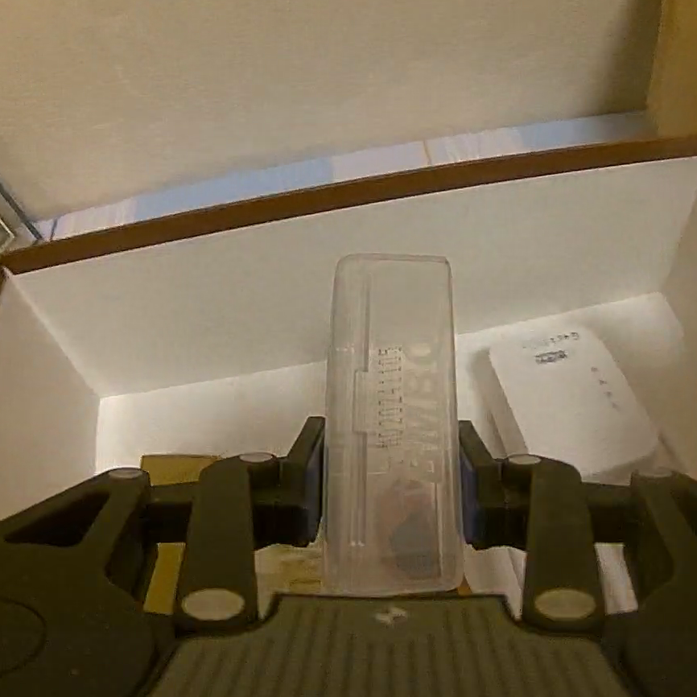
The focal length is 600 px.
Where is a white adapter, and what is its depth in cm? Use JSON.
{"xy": [567, 412], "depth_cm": 24.3}
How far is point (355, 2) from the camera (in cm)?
36.0
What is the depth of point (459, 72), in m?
0.414
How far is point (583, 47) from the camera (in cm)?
41.6
